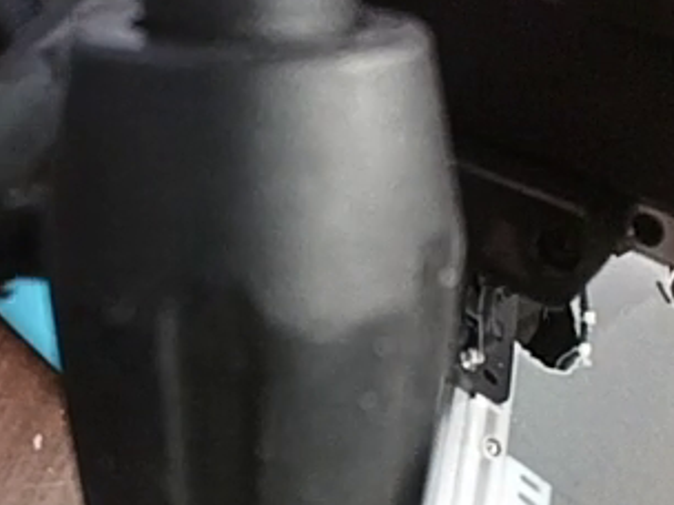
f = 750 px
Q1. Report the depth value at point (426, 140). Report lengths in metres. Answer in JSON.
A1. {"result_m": 0.045}

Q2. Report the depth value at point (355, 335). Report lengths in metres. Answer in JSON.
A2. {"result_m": 0.044}

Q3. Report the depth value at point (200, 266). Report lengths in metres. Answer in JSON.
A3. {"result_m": 0.041}

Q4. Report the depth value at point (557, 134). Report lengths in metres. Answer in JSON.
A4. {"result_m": 0.107}

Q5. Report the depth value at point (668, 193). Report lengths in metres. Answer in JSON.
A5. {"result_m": 0.099}

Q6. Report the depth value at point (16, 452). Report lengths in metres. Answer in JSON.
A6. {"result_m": 0.220}

